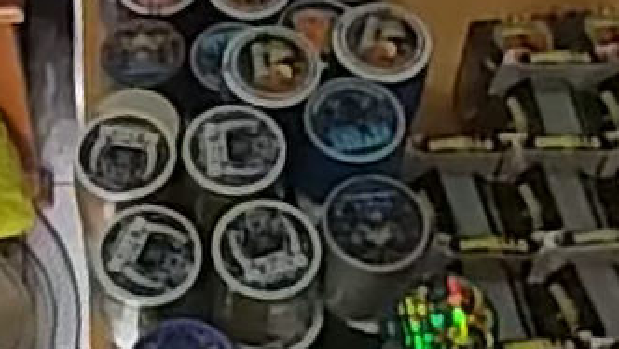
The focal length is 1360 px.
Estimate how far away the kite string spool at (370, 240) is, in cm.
72.4
